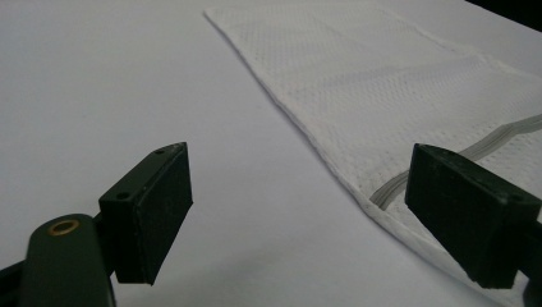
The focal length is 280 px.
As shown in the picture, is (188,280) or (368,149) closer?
(188,280)

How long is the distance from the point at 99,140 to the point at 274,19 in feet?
0.872

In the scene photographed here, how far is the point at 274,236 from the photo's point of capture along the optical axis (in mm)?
150

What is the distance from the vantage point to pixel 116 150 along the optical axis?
0.178 meters

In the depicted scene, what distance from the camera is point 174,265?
13.4cm

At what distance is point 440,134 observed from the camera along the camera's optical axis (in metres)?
0.226

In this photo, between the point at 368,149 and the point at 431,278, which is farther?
the point at 368,149

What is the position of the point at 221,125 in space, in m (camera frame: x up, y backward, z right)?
(0.020, -0.205, -0.035)

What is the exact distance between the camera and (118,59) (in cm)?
25.1

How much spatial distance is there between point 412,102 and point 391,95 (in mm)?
20

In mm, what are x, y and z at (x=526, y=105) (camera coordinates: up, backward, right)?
(48, -279, 261)

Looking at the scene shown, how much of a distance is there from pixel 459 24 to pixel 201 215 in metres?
0.505

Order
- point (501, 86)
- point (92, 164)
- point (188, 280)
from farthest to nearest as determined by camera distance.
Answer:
point (501, 86) > point (92, 164) > point (188, 280)

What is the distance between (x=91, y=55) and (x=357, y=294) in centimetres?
28.4

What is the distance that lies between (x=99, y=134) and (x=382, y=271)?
193 mm

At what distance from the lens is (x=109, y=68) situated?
240 millimetres

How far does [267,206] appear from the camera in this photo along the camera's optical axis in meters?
0.163

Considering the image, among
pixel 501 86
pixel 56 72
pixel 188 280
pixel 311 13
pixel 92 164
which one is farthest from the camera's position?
pixel 311 13

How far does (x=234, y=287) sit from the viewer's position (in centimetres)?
13.0

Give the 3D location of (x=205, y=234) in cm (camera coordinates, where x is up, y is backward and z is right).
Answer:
(-4.3, -14.6, -3.4)

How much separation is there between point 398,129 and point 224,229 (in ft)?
0.530

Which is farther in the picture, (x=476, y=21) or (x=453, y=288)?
(x=476, y=21)

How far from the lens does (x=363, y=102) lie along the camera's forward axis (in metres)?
0.247
